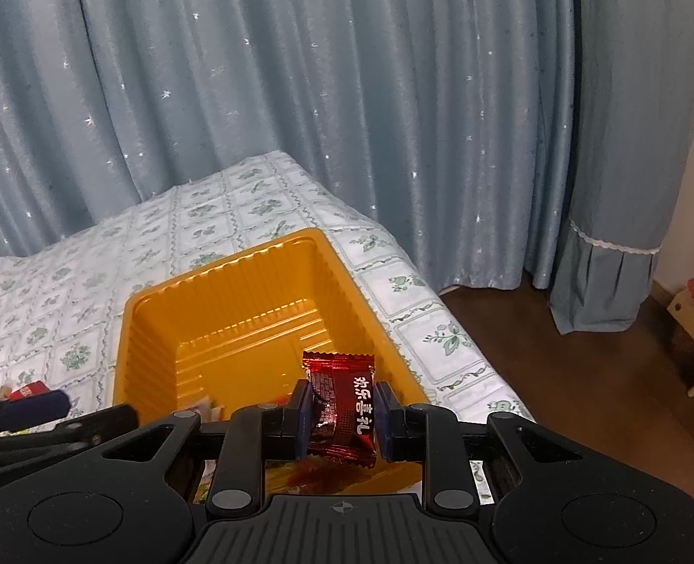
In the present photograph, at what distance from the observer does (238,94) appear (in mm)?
721

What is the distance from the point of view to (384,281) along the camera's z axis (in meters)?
0.40

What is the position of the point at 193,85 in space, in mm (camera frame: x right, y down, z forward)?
(-336, -438, 711)

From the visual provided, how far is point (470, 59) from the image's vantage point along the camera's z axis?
923 millimetres

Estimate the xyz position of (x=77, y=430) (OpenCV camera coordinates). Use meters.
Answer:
(-0.122, 0.066, 0.130)

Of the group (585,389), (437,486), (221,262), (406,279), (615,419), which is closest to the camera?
(437,486)

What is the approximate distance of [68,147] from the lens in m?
0.62

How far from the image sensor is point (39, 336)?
0.43 meters

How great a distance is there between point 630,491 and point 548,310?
1485 mm

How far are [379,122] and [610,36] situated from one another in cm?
68.1

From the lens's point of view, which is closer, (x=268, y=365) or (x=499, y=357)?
(x=268, y=365)

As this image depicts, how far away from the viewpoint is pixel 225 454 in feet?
0.23

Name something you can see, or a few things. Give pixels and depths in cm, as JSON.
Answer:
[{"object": "dark red foil candy wrapper", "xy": [341, 405], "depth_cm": 13.5}]

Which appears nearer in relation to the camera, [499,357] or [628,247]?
[628,247]

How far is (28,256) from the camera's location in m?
0.71

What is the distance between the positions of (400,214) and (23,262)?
1004 millimetres

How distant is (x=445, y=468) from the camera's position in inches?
2.59

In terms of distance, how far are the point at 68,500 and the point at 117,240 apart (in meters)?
0.69
